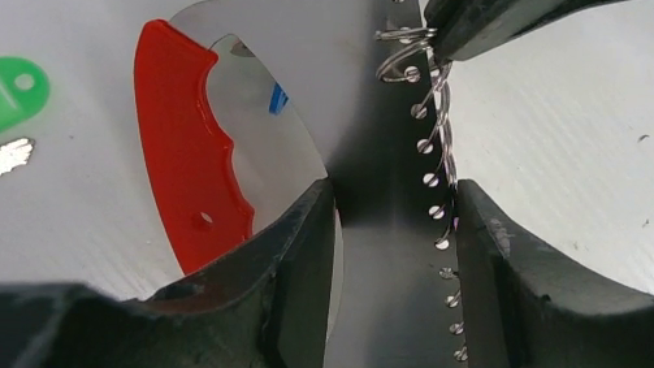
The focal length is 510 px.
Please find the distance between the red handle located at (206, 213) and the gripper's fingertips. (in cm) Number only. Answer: 6
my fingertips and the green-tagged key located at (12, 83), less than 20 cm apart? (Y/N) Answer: Y
